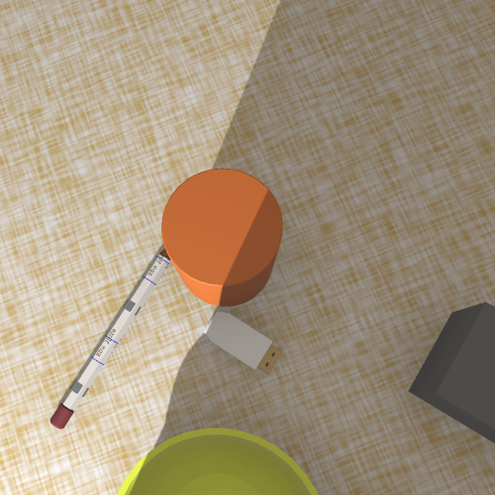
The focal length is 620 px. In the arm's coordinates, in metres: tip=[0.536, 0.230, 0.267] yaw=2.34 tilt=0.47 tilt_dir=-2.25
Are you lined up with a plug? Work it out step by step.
Plug: at (242, 342)
Where the gripper would land: (225, 390)
Gap right in the picture ≈ 0.010 m
Gap up in the picture ≈ 0.024 m
Picture right, in the arm's axes = (cos(yaw), sin(yaw)) = (cos(2.34), sin(2.34)) = (-0.696, 0.718)
Picture up, in the arm's axes = (-sin(yaw), cos(yaw)) = (-0.718, -0.696)
Move = gap right × picture right + gap up × picture up = 0.010 × (-0.696, 0.718) + 0.024 × (-0.718, -0.696) = (-0.024, -0.010) m
Target = tip + move = (0.536, 0.230) + (-0.024, -0.010) = (0.512, 0.220) m
Length of the move = √((-0.024)² + (-0.010)²) = 0.026 m
Lined up (within 0.02 m)? 0.026 ≥ 0.02, so no
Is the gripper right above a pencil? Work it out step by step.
Pencil: at (110, 340)
Where the gripper would land: (225, 390)
Gap right in the picture ≈ -0.060 m
Gap up in the picture ≈ 0.026 m
Picture right, in the arm's axes = (cos(yaw), sin(yaw)) = (cos(2.34), sin(2.34)) = (-0.696, 0.718)
Picture up, in the arm's axes = (-sin(yaw), cos(yaw)) = (-0.718, -0.696)
Move = gap right × picture right + gap up × picture up = -0.060 × (-0.696, 0.718) + 0.026 × (-0.718, -0.696) = (0.023, -0.061) m
Target = tip + move = (0.536, 0.230) + (0.023, -0.061) = (0.559, 0.169) m
Length of the move = √(0.023² + (-0.061)²) = 0.065 m
Lined up (within 0.02 m)? 0.065 ≥ 0.02, so no
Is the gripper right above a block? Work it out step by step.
Block: at (470, 367)
Where the gripper would land: (225, 390)
Gap right in the picture ≈ 0.109 m
Gap up in the picture ≈ 0.010 m
Picture right, in the arm's axes = (cos(yaw), sin(yaw)) = (cos(2.34), sin(2.34)) = (-0.696, 0.718)
Picture up, in the arm's axes = (-sin(yaw), cos(yaw)) = (-0.718, -0.696)
Move = gap right × picture right + gap up × picture up = 0.109 × (-0.696, 0.718) + 0.010 × (-0.718, -0.696) = (-0.083, 0.071) m
Target = tip + move = (0.536, 0.230) + (-0.083, 0.071) = (0.453, 0.301) m
Length of the move = √((-0.083)² + 0.071²) = 0.109 m
Lined up (within 0.02 m)? 0.109 ≥ 0.02, so no
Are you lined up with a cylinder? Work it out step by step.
Cylinder: at (223, 235)
Where the gripper would land: (225, 390)
Gap right in the picture ≈ 0.002 m
Gap up in the picture ≈ 0.065 m
Picture right, in the arm's axes = (cos(yaw), sin(yaw)) = (cos(2.34), sin(2.34)) = (-0.696, 0.718)
Picture up, in the arm's axes = (-sin(yaw), cos(yaw)) = (-0.718, -0.696)
Move = gap right × picture right + gap up × picture up = 0.002 × (-0.696, 0.718) + 0.065 × (-0.718, -0.696) = (-0.048, -0.044) m
Target = tip + move = (0.536, 0.230) + (-0.048, -0.044) = (0.488, 0.186) m
Length of the move = √((-0.048)² + (-0.044)²) = 0.065 m
Lined up (within 0.02 m)? 0.065 ≥ 0.02, so no
